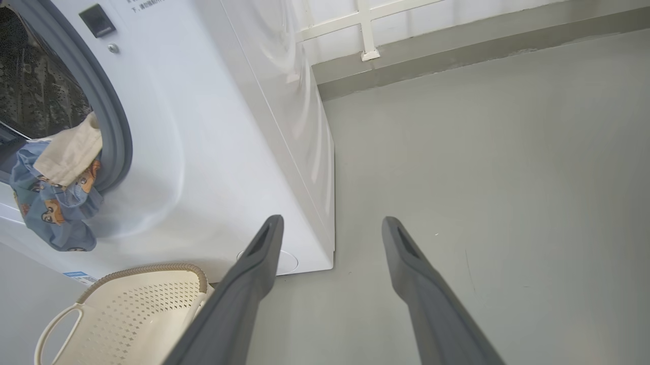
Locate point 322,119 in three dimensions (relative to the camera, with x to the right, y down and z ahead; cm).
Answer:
(-0.5, -15.3, 63.3)

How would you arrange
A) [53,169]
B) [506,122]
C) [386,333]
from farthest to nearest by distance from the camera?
[506,122], [386,333], [53,169]

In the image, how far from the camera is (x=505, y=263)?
16.18 inches

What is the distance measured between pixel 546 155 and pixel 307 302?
58.7 centimetres

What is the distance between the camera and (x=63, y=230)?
314 mm

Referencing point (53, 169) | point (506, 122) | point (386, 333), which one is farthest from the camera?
point (506, 122)

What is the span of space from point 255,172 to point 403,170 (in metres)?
0.414

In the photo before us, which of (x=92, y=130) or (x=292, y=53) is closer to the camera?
(x=92, y=130)

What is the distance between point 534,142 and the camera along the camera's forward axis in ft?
1.822

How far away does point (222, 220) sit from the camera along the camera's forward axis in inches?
14.40

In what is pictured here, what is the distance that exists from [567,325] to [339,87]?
32.82 inches

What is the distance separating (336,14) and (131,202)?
863 mm

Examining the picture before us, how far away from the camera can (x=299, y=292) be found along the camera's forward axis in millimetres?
476

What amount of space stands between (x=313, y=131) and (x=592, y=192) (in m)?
0.539

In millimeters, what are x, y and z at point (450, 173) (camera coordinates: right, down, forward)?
(287, -15, 569)

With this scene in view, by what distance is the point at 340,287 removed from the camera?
46.2cm

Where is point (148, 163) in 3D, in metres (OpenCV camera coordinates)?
(-0.222, -0.020, 0.309)

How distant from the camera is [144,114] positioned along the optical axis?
261 millimetres

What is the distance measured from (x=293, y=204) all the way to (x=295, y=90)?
0.662 ft

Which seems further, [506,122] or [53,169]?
[506,122]

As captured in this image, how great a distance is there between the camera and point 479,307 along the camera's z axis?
1.243 feet

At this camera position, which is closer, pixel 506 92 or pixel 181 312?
pixel 181 312

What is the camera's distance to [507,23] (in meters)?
0.855
